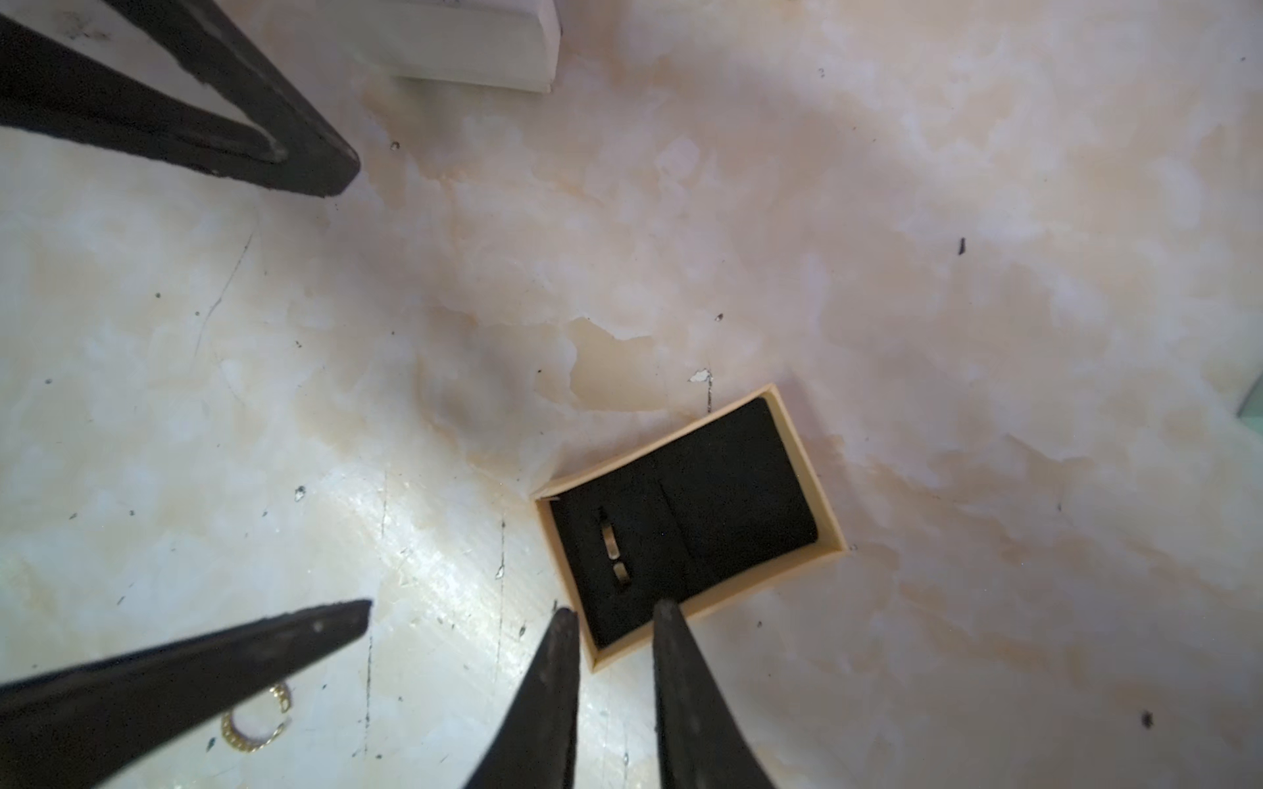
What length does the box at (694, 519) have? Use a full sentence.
Taking its longest dimension, the box at (694, 519) measures about 0.079 m.
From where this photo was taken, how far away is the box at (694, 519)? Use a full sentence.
Seen from the camera, the box at (694, 519) lies at a depth of 0.133 m.
